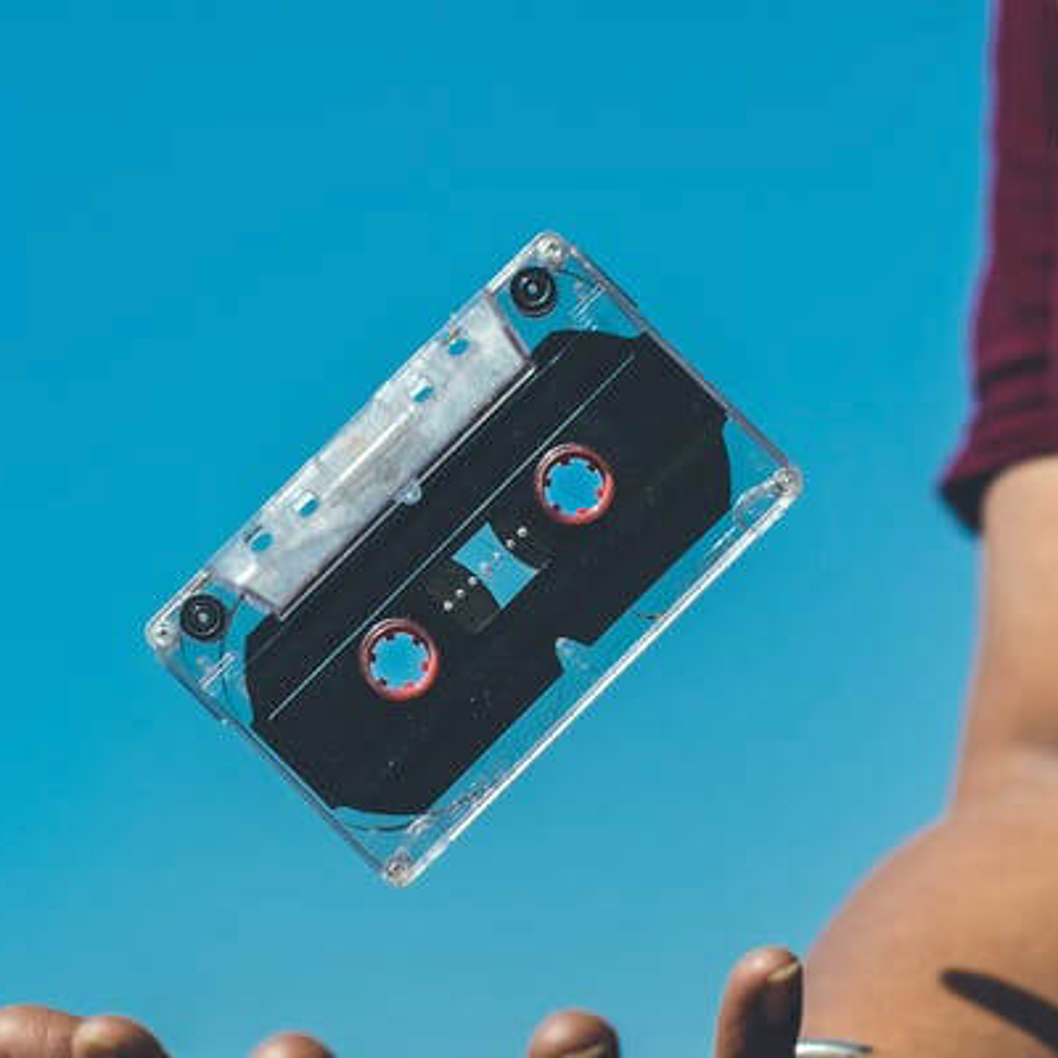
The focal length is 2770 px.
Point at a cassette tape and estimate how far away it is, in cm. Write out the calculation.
Position in the image: (474, 556)
Opposite edges: (273, 757), (675, 355)
Apparent size = √((675 − 273)² + (757 − 355)²) = 569 px
Physical size ≈ 10.2 cm
Depth = focal length × physical size / apparent size = 2770 × 10.2 / 569 = 49.7 cm
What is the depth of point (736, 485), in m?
0.492
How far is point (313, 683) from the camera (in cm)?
48.6
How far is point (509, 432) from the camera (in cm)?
50.7
